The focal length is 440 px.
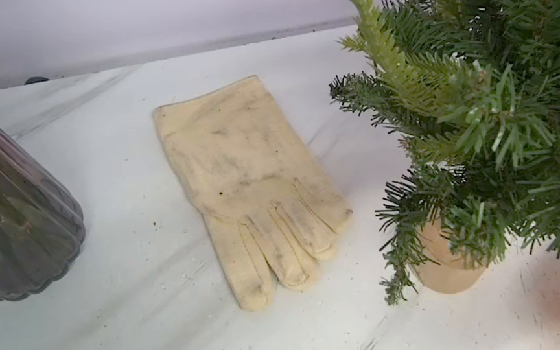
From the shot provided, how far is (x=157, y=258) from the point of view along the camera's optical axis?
1.372 ft

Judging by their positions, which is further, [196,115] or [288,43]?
[288,43]

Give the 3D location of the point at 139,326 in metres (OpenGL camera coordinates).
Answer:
(-0.116, -0.119, -0.384)

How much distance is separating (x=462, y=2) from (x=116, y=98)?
1.314 ft

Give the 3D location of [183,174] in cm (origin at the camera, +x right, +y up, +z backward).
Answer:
(-9.5, 0.1, -45.5)

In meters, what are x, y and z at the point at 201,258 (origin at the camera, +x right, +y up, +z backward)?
(-0.070, -0.072, -0.416)

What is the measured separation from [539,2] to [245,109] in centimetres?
35.2

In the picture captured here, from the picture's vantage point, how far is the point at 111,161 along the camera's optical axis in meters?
0.479

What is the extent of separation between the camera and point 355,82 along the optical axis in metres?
0.254

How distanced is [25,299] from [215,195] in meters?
0.177

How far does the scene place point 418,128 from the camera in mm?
227

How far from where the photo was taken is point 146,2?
1.781 feet

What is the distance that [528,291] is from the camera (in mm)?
393

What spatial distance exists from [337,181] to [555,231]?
0.297m

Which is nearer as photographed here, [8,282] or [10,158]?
[10,158]

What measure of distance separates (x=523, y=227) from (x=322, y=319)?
23.2 centimetres

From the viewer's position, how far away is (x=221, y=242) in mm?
418

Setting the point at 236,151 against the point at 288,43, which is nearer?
the point at 236,151

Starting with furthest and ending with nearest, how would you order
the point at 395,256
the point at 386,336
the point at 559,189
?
the point at 386,336 > the point at 395,256 > the point at 559,189

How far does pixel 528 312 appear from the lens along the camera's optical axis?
382 millimetres

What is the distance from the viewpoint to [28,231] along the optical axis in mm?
367

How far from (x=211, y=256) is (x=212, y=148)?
11.6 centimetres

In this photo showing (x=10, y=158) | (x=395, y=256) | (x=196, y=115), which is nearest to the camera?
(x=395, y=256)
